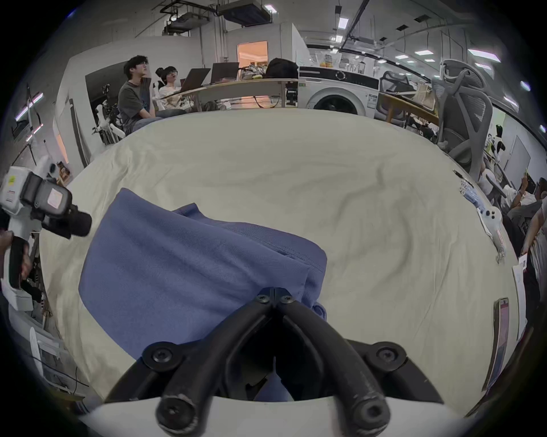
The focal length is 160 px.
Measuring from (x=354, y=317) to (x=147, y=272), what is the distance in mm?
203

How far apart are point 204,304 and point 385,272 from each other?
0.170m

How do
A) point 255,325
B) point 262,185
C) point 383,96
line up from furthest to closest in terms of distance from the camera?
1. point 383,96
2. point 262,185
3. point 255,325

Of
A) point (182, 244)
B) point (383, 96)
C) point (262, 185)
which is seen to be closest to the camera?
point (182, 244)

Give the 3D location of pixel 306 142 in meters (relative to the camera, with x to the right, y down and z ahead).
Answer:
(0.075, -0.173, 0.335)

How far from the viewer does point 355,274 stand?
135 mm

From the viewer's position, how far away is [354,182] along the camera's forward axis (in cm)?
22.6

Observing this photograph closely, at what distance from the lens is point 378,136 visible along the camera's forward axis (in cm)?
41.9

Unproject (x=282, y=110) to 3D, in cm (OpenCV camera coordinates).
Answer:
(4.6, -52.6, 67.4)

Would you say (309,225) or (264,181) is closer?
(309,225)

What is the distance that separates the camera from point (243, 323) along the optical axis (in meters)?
0.069

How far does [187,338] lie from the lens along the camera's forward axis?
3.67 inches

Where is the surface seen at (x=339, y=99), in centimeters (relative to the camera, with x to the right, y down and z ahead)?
(47.4, -85.6, 89.3)

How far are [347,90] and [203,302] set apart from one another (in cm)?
131.3

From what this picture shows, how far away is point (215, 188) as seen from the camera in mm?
223

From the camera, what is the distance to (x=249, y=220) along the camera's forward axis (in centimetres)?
18.0

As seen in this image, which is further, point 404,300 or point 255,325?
point 404,300

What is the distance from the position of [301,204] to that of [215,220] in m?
0.104

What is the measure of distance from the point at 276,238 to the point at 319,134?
0.354 metres

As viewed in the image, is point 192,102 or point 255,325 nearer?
point 255,325

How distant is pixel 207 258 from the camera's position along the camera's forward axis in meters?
0.131

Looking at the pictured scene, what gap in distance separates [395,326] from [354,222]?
0.399 ft

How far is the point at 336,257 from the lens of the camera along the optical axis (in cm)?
14.8
